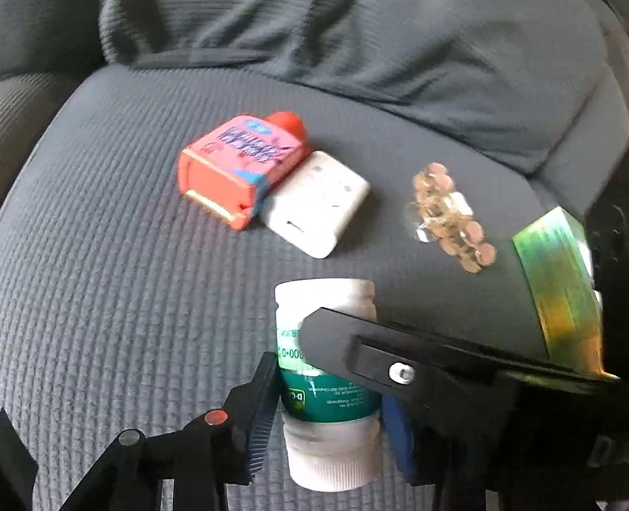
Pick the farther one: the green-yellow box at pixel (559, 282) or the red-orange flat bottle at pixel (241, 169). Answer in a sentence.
It's the green-yellow box.
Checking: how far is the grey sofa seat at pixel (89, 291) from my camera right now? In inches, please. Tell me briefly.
4.7in or so.
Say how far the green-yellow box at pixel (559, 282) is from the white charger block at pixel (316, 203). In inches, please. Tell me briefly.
Just about 9.4in.
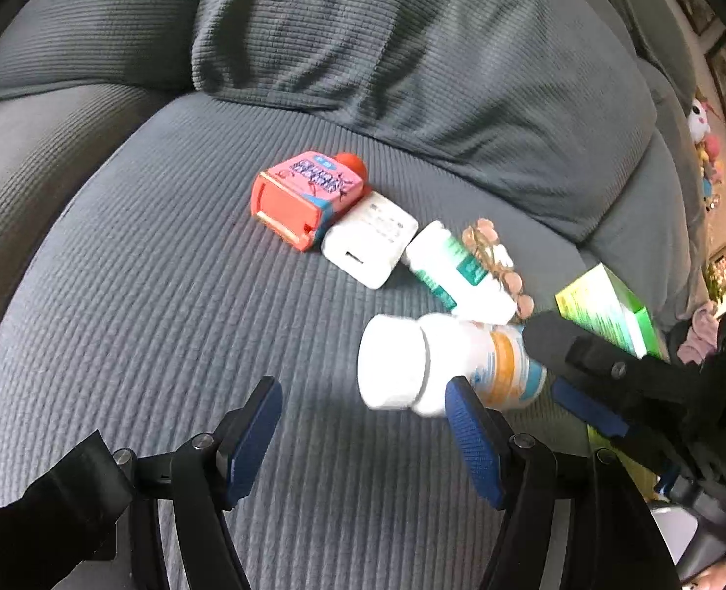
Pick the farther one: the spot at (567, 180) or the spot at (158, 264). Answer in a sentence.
It's the spot at (567, 180).
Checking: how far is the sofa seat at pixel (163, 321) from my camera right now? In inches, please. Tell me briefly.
4.9in or so.
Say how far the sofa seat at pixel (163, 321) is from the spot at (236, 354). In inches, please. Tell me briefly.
Just about 1.6in.
